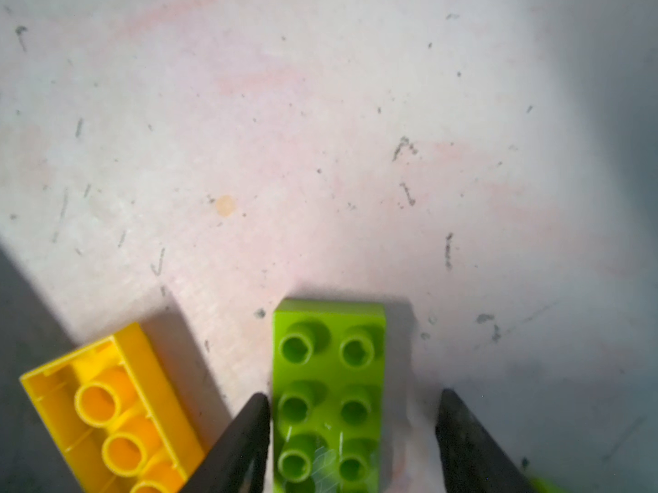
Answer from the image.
**How does the arm need to move the fingertips, in the gripper frame, to reach the studs-up green brick seen at column 327, row 336?**
4 mm left, then 25 mm up, then 2 mm forward.

